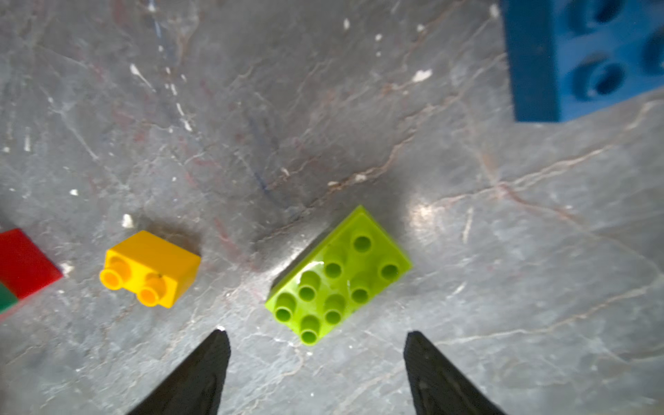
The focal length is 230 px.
If the photo were cut vertically halfway between the yellow brick at (148,267) and the studded lime-green brick at (358,261), would the studded lime-green brick at (358,261) be on the left or right piece? Answer: right
If the yellow brick at (148,267) were removed, would the number of items to the right of the gripper, from the camera's view, go down? Answer: no
